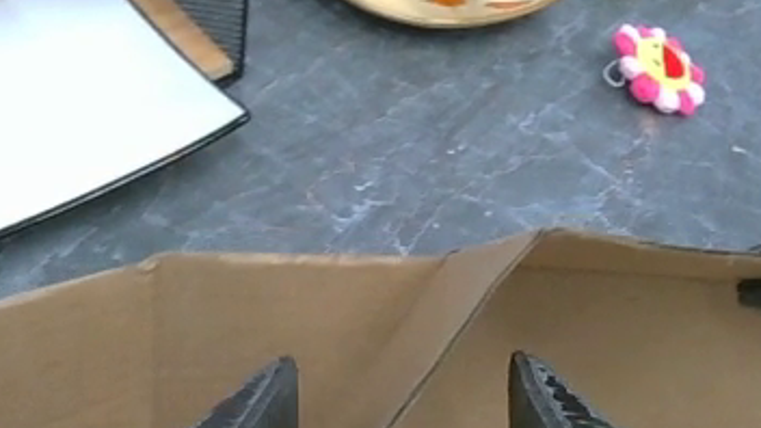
[request] Give the distance from the end effector fingertips to the flower toy. Use cm. Number only.
[reply] 41.5
